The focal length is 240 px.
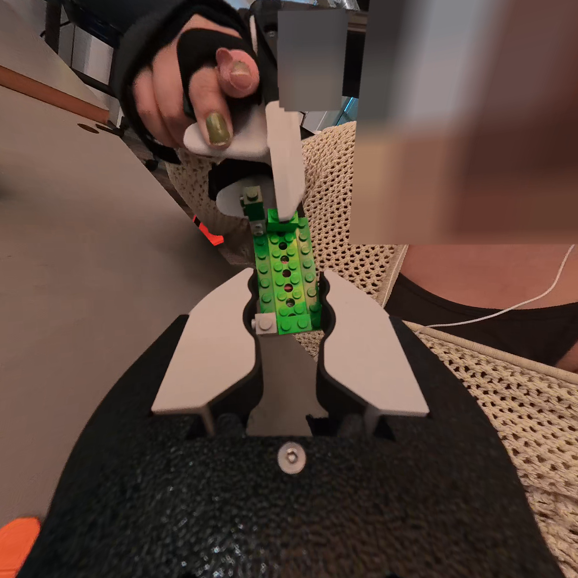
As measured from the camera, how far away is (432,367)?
7.4cm

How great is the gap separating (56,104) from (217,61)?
0.66 metres

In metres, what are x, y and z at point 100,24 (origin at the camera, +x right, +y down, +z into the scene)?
(-1.395, -1.962, 1.797)

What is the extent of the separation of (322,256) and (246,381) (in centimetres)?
23.9

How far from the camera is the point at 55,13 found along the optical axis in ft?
5.60

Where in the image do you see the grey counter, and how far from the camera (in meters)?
(78, 250), 0.251 meters

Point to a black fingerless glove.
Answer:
[187, 87]

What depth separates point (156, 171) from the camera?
2.35 m

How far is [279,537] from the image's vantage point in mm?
40

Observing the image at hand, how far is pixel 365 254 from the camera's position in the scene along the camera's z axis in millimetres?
272

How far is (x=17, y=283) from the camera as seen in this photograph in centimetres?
19.4

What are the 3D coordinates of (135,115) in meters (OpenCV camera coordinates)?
(-0.107, -0.121, 0.169)

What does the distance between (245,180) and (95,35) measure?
280.6 centimetres

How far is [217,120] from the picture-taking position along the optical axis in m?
0.12

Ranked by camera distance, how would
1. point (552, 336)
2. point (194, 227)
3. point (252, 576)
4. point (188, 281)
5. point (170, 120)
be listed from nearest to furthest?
point (252, 576), point (170, 120), point (552, 336), point (188, 281), point (194, 227)

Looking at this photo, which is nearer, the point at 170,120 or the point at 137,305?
the point at 170,120

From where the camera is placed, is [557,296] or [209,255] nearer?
[557,296]

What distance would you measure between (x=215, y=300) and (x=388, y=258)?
0.22 metres

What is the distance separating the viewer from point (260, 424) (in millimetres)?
208

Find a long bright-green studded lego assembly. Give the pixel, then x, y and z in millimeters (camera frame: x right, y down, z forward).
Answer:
[286, 275], at (-1, -7, 130)
